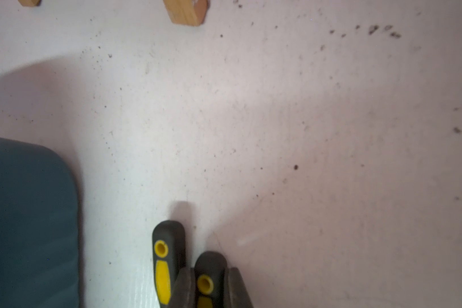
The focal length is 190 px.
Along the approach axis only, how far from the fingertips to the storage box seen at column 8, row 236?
Roughly 0.8 centimeters.

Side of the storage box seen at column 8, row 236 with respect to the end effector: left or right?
Pretty sure it's left.

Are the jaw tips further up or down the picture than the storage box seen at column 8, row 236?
The jaw tips are further down in the picture.

